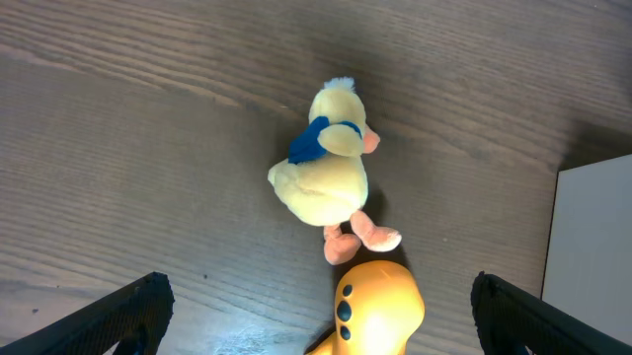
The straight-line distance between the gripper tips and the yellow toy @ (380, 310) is 14.3 centimetres.
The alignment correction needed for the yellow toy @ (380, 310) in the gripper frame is 4.3 centimetres right and 10.5 centimetres down.
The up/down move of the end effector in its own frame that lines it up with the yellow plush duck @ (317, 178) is 2.9 centimetres down.
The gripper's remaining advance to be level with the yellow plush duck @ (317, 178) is 13.5 centimetres.
